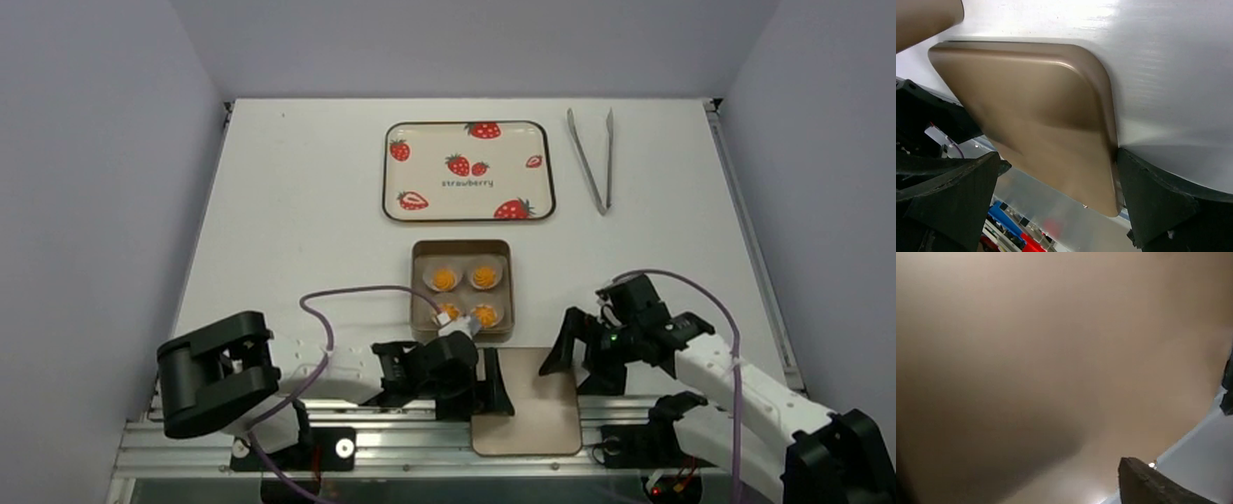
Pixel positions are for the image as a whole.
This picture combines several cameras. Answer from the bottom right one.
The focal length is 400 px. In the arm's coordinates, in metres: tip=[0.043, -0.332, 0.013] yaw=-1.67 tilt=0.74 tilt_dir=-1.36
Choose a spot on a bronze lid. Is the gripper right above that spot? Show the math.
Bronze lid: pixel (1043, 353)
Where the gripper would land: (1019, 464)
Error right in the picture ≈ 0.005 m
Error up in the picture ≈ 0.047 m
Picture right, in the arm's axes = (cos(yaw), sin(yaw)) = (cos(-1.67), sin(-1.67)) = (-0.099, -0.995)
Picture up, in the arm's axes = (-sin(yaw), cos(yaw)) = (0.995, -0.099)
Move = error right × picture right + error up × picture up = 0.005 × (-0.099, -0.995) + 0.047 × (0.995, -0.099) = (0.046, -0.010) m
New position = tip + move = (0.043, -0.332) + (0.046, -0.010) = (0.089, -0.342) m
Length of the move = √(0.046² + (-0.010)²) = 0.047 m
Lined up (within 0.02 m)? 0.047 ≥ 0.02, so no
